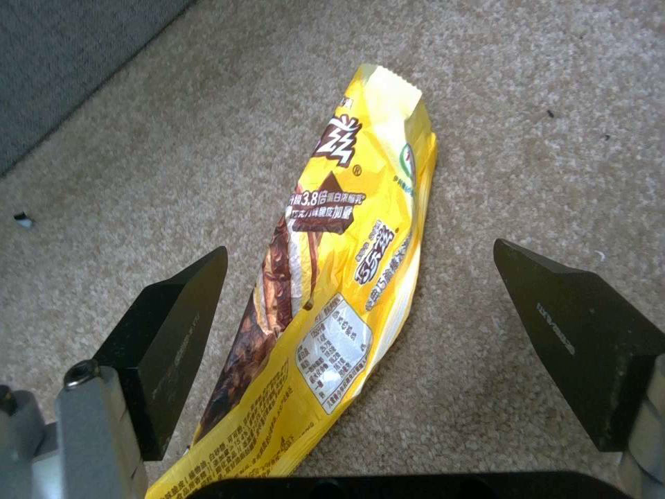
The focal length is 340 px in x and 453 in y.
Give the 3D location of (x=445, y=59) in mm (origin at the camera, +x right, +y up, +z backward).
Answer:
(70, 89, -210)

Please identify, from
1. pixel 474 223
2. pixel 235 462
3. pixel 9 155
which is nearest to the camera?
pixel 235 462

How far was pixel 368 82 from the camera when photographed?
0.165 m

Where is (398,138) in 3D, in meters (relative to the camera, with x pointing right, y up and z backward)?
(0.030, 0.039, -0.157)

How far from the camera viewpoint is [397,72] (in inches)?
8.43

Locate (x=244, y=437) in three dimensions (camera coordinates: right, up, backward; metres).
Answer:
(-0.035, -0.055, -0.131)

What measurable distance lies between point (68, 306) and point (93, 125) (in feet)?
0.345

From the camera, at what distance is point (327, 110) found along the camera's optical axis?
0.216 metres

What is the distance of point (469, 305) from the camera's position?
0.166 metres

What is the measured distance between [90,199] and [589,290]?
0.900 ft

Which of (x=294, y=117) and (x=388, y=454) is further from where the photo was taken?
(x=294, y=117)

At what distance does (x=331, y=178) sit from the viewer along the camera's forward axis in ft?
0.549

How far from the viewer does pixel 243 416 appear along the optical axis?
13.0 centimetres

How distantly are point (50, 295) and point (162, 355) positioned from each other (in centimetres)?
18.5

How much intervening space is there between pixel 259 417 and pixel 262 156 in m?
0.124

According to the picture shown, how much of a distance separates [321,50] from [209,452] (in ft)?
0.640

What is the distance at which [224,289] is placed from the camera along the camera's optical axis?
0.634 feet

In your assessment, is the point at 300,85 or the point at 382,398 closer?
the point at 382,398

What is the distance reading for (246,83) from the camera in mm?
233

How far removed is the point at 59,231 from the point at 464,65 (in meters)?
0.276

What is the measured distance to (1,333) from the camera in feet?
0.681

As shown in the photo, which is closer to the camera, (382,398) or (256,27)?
(382,398)

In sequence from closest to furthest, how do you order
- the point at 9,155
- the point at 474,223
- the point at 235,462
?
1. the point at 235,462
2. the point at 474,223
3. the point at 9,155
